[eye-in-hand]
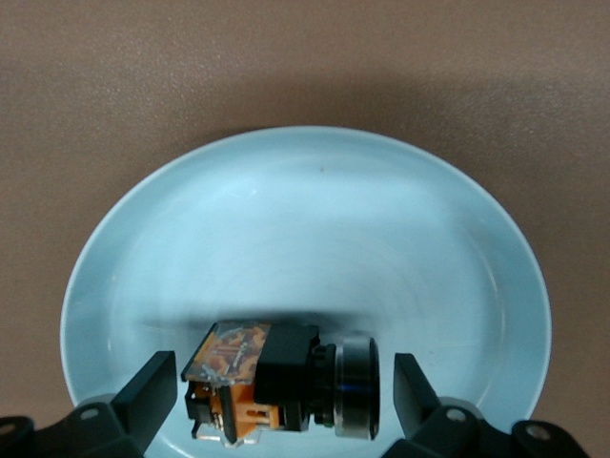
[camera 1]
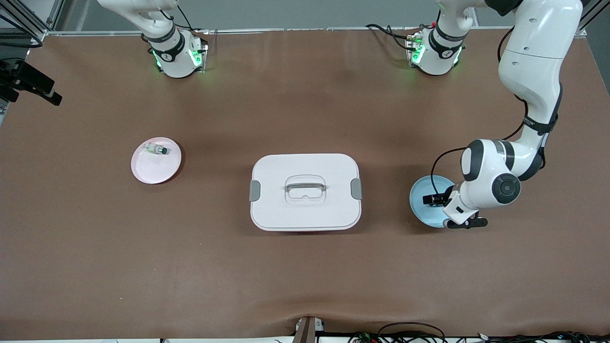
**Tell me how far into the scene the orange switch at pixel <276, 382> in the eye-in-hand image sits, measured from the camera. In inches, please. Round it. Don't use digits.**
five inches

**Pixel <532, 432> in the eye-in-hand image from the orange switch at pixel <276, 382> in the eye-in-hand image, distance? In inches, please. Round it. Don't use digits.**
three inches

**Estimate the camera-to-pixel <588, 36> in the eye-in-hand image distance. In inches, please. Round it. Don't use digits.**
five inches

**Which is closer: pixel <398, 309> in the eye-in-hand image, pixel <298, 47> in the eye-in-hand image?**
pixel <298, 47> in the eye-in-hand image

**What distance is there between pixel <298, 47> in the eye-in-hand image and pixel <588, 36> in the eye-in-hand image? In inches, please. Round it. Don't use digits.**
four inches

